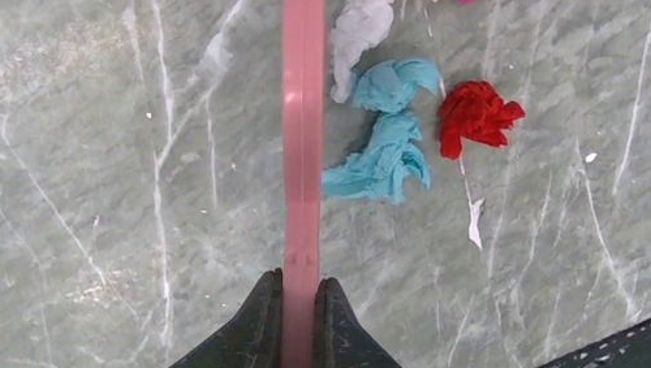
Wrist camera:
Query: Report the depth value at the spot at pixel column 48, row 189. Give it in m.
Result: ~0.286 m
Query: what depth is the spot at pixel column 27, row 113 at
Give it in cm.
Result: ~27.7 cm
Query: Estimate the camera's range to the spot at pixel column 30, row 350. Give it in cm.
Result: ~30.2 cm
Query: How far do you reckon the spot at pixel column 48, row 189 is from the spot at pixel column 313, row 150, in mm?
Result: ~206 mm
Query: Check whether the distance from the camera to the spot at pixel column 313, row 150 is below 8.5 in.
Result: Yes
